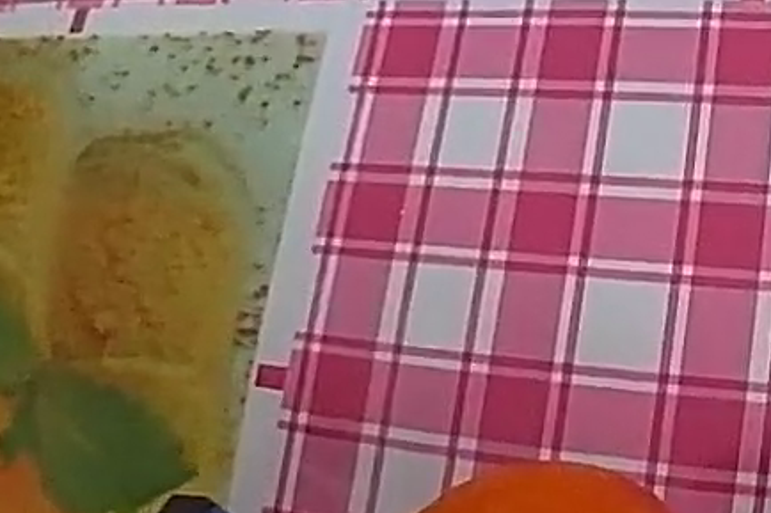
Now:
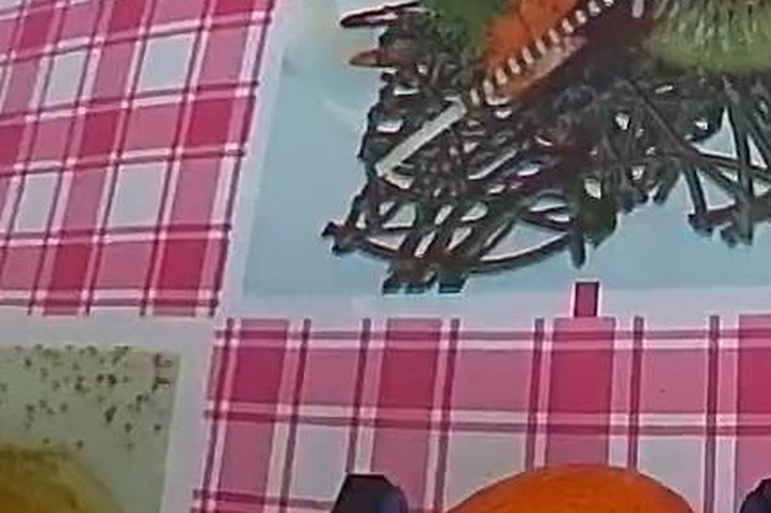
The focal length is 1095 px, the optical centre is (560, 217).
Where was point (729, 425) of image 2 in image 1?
out of view
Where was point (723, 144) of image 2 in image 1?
out of view
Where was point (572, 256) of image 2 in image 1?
out of view
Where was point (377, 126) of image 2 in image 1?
out of view
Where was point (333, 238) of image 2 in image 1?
out of view
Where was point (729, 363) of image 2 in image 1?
out of view
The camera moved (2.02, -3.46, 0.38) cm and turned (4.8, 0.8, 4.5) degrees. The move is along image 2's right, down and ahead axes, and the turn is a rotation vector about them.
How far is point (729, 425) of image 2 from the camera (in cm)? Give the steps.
In image 1: out of view, so can't triangulate
Depth ≈ 14.3 cm
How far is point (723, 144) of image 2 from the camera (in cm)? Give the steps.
In image 1: out of view, so can't triangulate
Depth ≈ 16.0 cm
